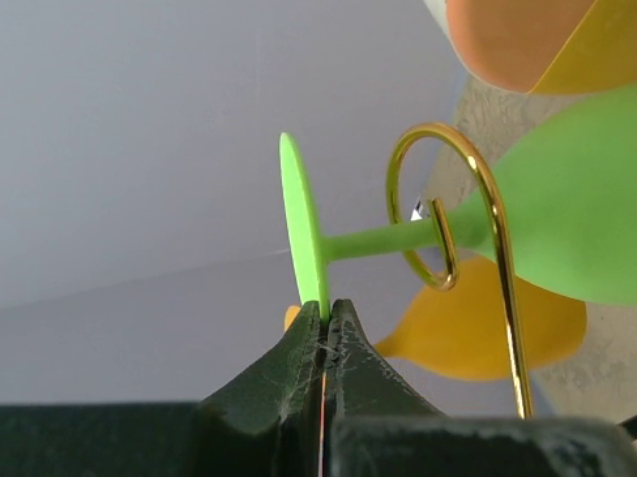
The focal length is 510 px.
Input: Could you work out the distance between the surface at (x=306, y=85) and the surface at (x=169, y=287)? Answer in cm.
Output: 30.7 cm
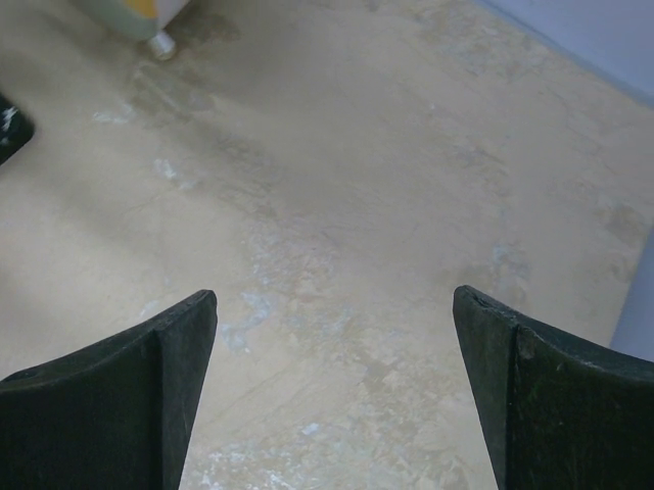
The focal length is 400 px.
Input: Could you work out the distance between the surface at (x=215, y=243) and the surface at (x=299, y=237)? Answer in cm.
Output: 8.2 cm
